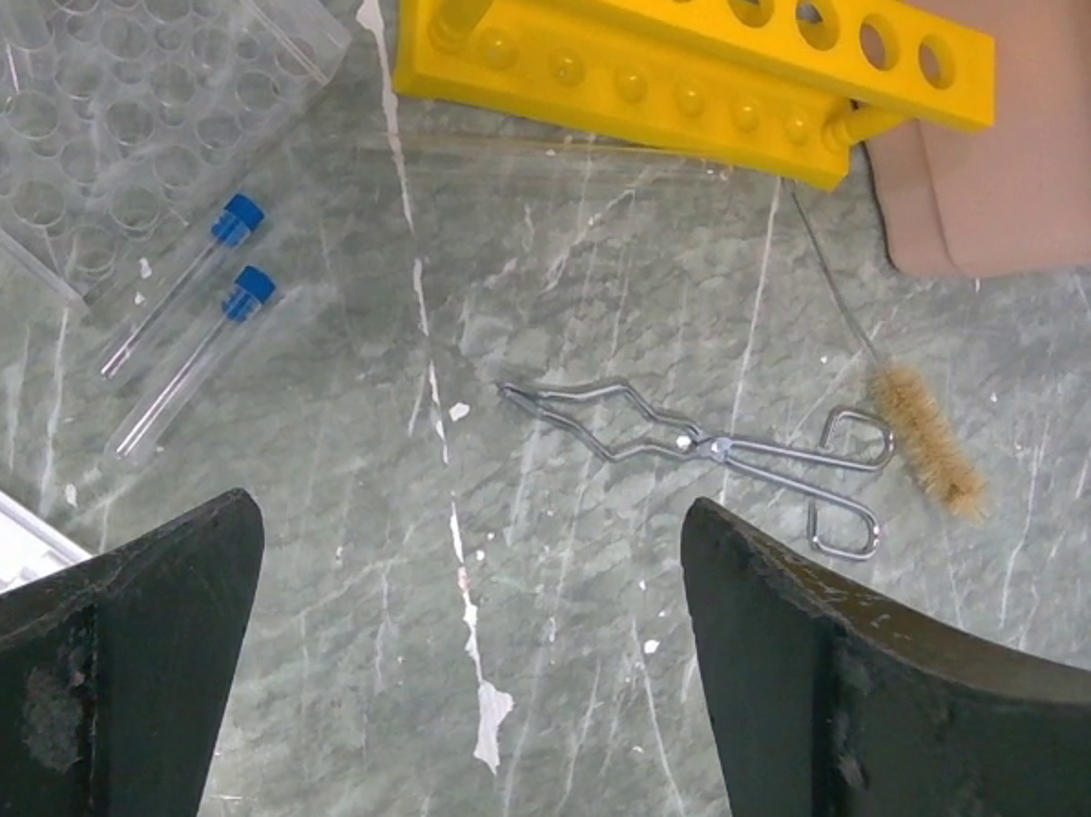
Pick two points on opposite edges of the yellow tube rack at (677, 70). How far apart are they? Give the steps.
Actual size ≈ 24.6 cm
Edge pixels: (394, 79), (993, 79)
Apparent size = 993 - 394 = 599 px
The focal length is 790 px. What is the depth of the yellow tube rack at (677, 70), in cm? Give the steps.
Depth = focal length · actual size / apparent size = 790 · 24.6 / 599 = 32.4 cm
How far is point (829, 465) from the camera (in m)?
0.41
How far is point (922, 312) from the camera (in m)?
0.43
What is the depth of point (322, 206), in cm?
30.4
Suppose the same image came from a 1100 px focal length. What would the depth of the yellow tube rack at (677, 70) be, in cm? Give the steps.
Depth = focal length · actual size / apparent size = 1100 · 24.6 / 599 = 45.2 cm
